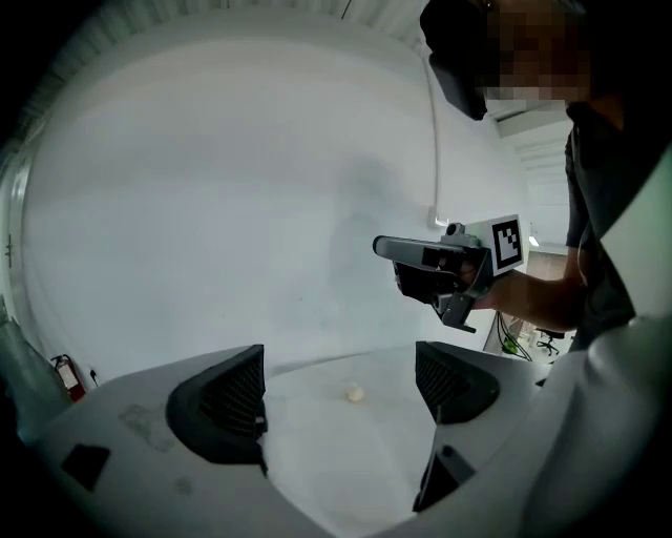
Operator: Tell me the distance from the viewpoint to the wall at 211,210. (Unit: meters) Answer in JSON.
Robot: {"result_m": 0.382}
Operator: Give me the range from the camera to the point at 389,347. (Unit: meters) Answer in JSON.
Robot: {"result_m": 0.637}
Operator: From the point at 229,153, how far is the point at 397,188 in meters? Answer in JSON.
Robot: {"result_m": 0.578}
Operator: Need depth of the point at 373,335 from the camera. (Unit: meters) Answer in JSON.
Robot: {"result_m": 0.604}
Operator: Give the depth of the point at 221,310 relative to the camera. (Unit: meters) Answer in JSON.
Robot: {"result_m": 0.432}
